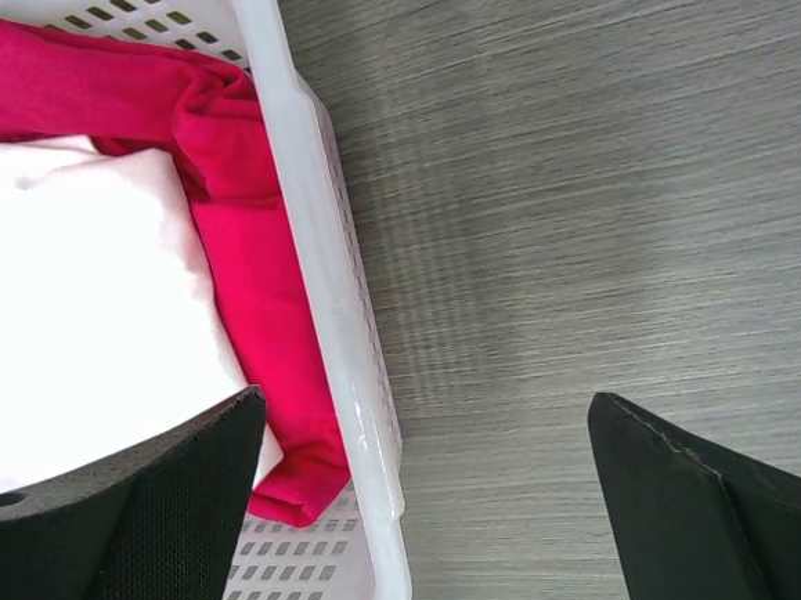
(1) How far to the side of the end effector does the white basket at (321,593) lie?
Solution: left: 49 millimetres
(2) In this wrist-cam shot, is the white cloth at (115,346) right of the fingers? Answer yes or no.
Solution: no
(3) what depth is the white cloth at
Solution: 251 millimetres
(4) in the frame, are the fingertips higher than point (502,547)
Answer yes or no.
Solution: yes
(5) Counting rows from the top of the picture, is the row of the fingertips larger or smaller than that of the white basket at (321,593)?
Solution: smaller
